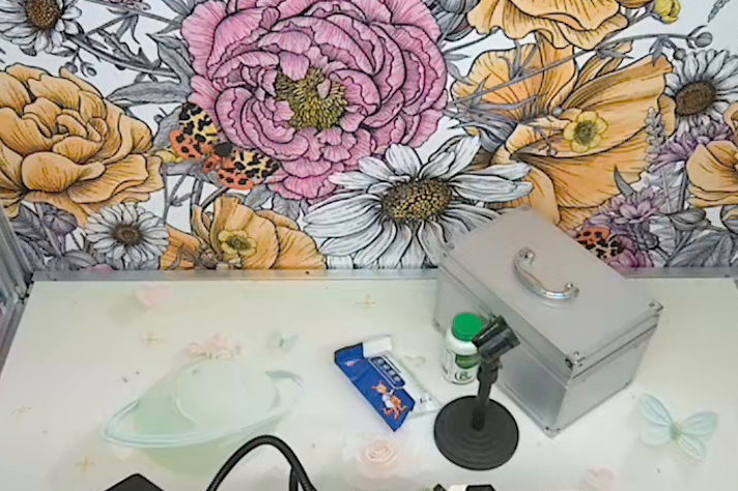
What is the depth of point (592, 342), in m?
0.96
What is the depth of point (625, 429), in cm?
107.4
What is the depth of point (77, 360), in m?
1.14
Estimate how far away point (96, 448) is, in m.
1.05
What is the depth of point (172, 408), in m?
1.08
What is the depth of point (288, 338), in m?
1.15
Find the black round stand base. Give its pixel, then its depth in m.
(459, 440), 1.034 m
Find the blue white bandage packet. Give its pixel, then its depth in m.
(372, 365), 1.079 m
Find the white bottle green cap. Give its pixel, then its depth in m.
(459, 364), 1.071 m
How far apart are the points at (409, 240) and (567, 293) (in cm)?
32.0
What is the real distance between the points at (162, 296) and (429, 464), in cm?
50.5
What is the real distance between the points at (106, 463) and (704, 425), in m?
0.80
